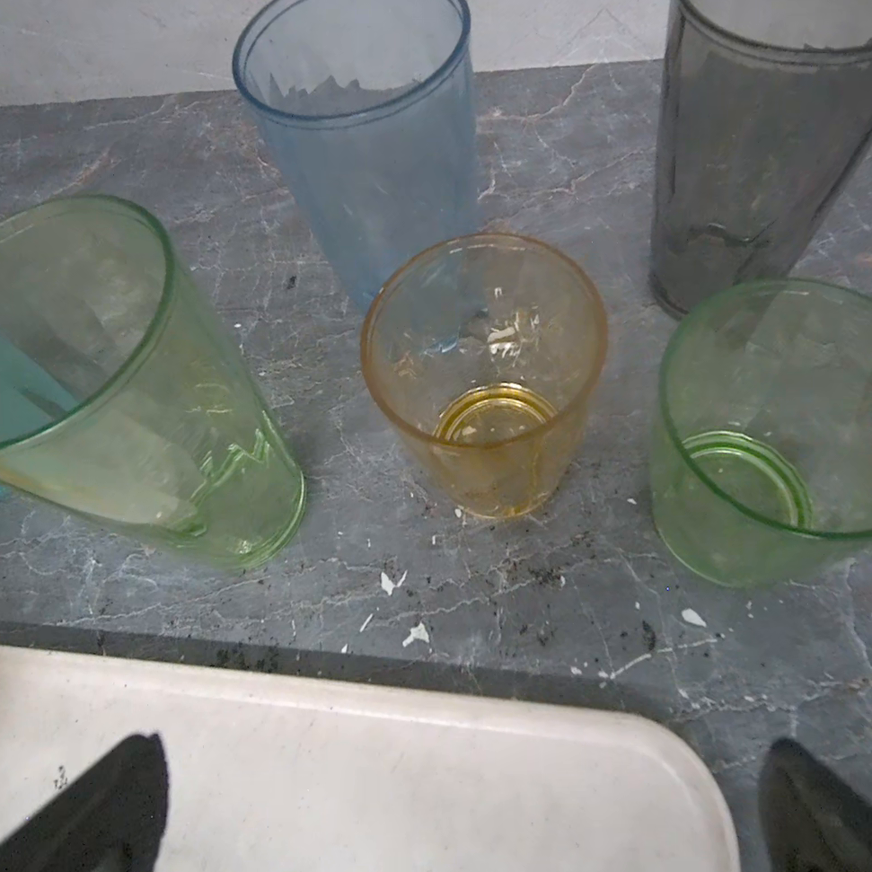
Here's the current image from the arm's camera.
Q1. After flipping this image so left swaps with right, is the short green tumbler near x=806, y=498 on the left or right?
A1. Left.

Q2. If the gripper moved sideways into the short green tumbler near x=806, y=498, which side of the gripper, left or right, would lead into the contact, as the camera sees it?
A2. Right.

